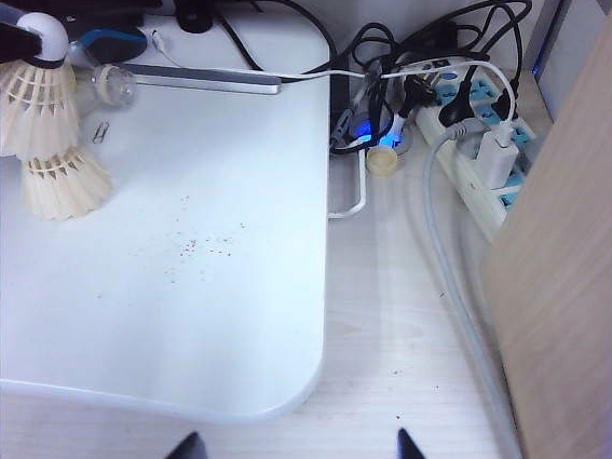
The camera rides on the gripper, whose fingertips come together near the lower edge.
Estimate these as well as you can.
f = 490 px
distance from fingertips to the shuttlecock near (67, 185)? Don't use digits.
thirty-two centimetres
